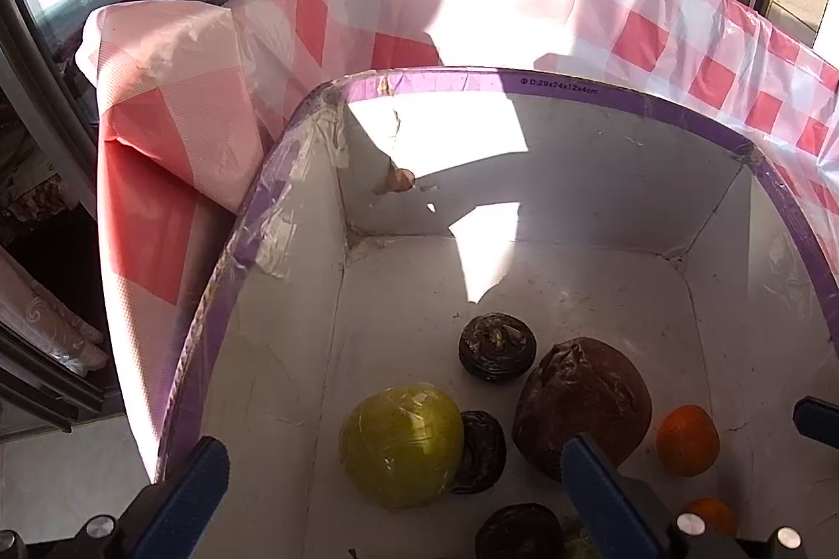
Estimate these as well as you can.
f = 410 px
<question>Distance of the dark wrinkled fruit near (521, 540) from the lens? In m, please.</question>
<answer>0.159 m</answer>
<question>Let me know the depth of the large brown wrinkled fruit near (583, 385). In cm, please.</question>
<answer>15.8 cm</answer>
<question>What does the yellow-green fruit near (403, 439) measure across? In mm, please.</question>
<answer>57 mm</answer>
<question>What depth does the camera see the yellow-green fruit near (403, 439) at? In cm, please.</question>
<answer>16.8 cm</answer>
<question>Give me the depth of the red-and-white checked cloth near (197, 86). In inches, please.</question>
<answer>4.1 in</answer>
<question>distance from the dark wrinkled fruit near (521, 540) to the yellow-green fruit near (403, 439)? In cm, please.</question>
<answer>7.2 cm</answer>
